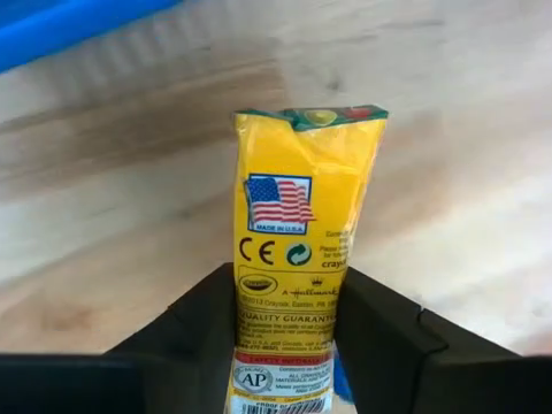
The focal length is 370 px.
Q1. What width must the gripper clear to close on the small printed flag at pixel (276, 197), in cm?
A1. 1.2

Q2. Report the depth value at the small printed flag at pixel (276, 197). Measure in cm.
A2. 7.8

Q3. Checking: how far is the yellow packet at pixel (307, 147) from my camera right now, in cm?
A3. 7.5

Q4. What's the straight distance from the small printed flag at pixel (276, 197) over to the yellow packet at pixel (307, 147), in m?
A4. 0.012

